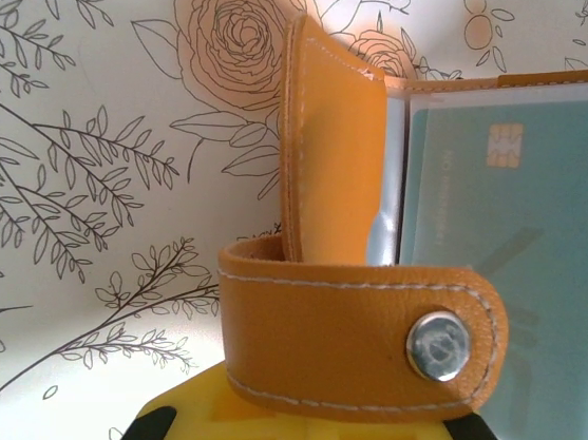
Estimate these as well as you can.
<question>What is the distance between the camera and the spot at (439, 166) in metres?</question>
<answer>0.112 metres</answer>
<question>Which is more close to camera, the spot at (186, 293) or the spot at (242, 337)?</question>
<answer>the spot at (242, 337)</answer>
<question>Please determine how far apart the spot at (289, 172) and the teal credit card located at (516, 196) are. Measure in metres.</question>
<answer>0.061 metres</answer>
